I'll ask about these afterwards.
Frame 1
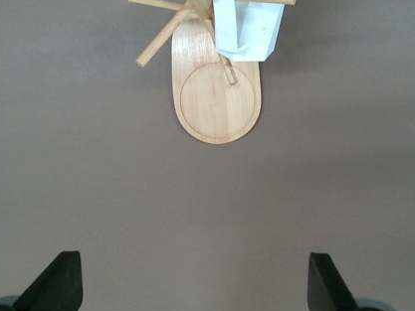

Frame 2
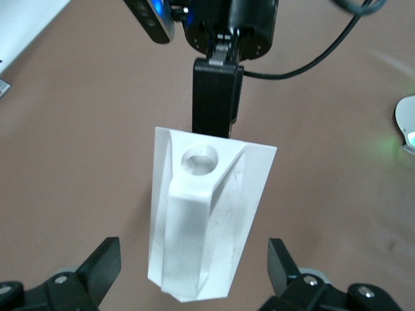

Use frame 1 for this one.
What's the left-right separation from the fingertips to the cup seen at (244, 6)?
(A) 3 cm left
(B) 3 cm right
B
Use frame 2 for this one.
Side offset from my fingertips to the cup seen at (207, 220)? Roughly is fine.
1 cm right.
